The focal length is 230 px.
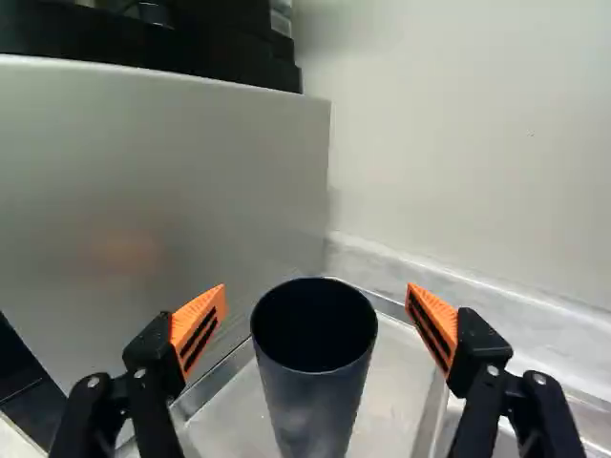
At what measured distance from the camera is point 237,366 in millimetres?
294

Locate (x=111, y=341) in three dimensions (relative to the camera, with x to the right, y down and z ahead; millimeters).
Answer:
(-157, 80, 173)

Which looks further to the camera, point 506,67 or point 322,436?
point 506,67

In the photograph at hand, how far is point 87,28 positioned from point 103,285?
0.167 m

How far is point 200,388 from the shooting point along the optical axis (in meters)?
0.257

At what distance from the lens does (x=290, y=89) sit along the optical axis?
0.297m

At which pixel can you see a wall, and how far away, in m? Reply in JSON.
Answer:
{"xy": [468, 142], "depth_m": 0.302}

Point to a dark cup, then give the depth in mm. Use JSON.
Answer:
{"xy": [315, 410], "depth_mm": 140}

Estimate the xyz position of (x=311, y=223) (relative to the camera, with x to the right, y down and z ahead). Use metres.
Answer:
(-0.004, -0.022, 0.362)

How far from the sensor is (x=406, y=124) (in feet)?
1.103

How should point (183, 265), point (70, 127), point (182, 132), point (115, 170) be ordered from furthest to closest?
1. point (183, 265)
2. point (182, 132)
3. point (115, 170)
4. point (70, 127)

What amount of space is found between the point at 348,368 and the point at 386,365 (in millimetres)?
222

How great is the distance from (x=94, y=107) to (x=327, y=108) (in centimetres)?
25.5

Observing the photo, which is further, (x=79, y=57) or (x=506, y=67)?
(x=506, y=67)

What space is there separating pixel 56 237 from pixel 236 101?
163 mm

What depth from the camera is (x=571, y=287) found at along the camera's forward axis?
11.45 inches

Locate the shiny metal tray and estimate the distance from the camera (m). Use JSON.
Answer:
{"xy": [397, 382], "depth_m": 0.288}

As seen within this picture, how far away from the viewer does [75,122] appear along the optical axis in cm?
12.6

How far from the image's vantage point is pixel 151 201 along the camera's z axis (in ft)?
0.557

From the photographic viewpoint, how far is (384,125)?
0.353 meters
